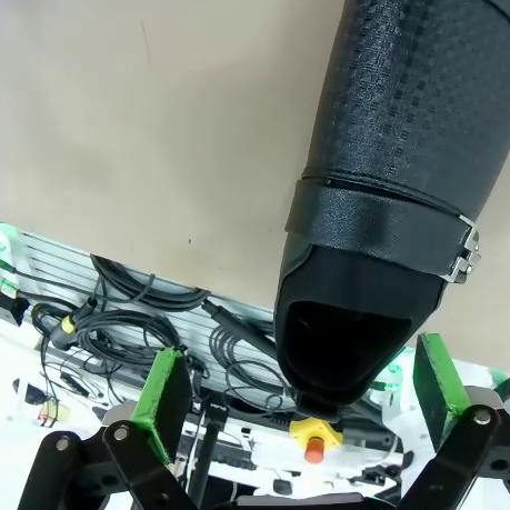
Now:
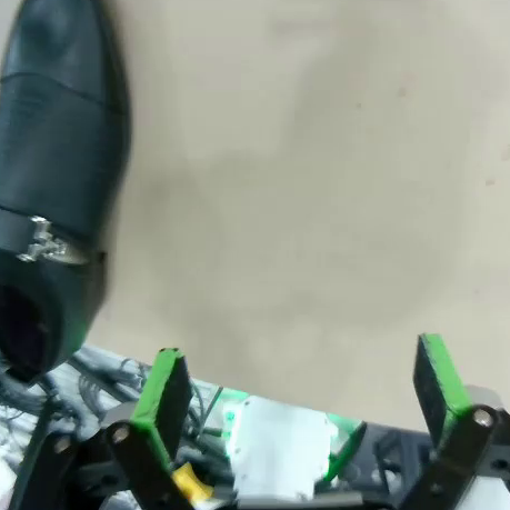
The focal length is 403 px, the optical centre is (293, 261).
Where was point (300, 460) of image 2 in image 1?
hidden
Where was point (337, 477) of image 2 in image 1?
hidden
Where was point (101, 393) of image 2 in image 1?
[239, 345]
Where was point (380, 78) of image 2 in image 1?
out of view
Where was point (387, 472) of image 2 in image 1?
hidden
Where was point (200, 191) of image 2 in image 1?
out of view
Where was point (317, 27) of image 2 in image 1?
out of view
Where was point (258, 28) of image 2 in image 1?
out of view
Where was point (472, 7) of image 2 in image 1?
out of view
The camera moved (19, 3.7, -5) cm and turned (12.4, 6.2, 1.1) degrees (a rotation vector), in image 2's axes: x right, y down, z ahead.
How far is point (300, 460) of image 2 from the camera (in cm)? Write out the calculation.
Match in image 1: hidden, so can't triangulate
Estimated depth ≈ 50.5 cm
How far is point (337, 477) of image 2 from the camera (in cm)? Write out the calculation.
Match in image 1: hidden, so can't triangulate
Estimated depth ≈ 55.4 cm
